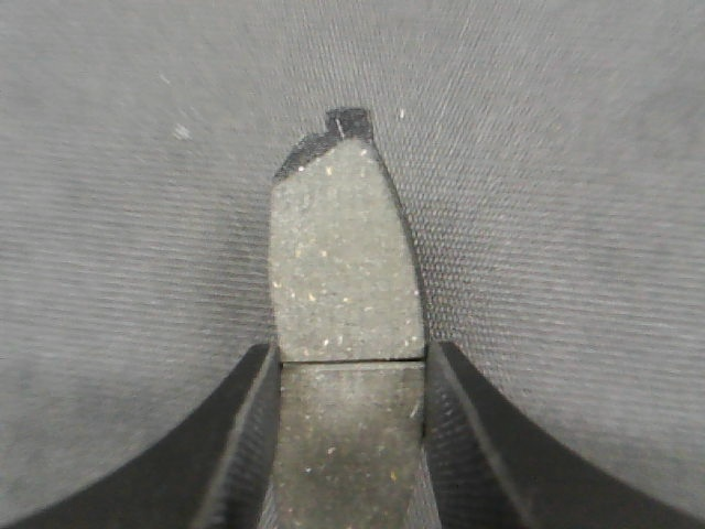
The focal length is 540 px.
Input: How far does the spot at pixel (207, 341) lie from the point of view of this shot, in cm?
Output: It's roughly 17.8 cm from the lens.
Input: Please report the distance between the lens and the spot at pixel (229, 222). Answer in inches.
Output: About 7.2 in from the camera.
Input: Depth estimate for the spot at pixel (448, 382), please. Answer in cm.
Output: That's 9.8 cm.
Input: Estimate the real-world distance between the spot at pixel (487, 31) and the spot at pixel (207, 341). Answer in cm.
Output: 13.8 cm or so.
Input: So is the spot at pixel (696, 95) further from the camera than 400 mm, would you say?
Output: no
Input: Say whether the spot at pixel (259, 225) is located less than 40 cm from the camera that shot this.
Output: yes
